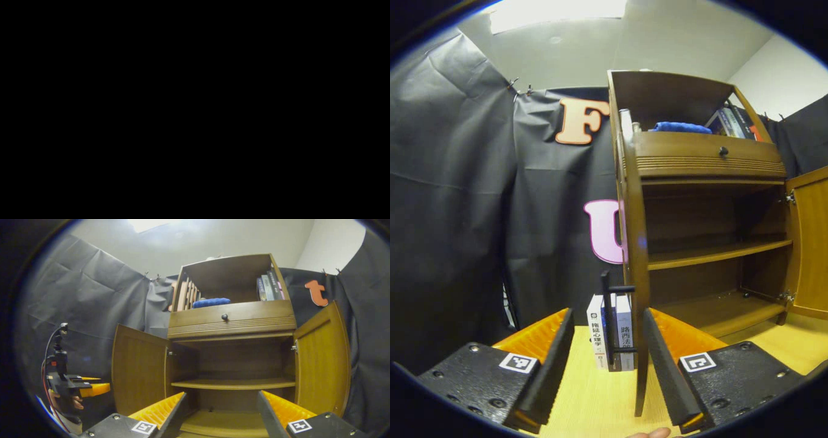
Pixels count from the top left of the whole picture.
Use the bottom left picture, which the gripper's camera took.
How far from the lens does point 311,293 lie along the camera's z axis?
74.8cm

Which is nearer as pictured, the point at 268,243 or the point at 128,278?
the point at 128,278

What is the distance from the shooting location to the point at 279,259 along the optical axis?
1.932 metres

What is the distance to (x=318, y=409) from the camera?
0.157 metres

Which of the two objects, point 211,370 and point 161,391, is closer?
point 161,391

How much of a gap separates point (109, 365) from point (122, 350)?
1.401 feet

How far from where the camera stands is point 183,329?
601 mm

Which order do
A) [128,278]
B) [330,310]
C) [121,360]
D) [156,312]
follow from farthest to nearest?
1. [156,312]
2. [128,278]
3. [121,360]
4. [330,310]

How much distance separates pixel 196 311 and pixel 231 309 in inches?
6.36

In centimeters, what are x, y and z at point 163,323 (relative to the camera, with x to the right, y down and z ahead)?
(-26.1, -4.7, 109.6)

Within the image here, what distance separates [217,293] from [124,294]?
29.81 inches

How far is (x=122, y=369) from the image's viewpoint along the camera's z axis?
378mm

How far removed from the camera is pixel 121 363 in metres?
0.375

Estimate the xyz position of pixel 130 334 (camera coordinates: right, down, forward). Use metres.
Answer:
(-0.230, 0.021, 0.432)

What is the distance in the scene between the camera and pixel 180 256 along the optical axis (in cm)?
214.9

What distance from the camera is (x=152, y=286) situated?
1275 millimetres

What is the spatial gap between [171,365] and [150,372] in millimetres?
141

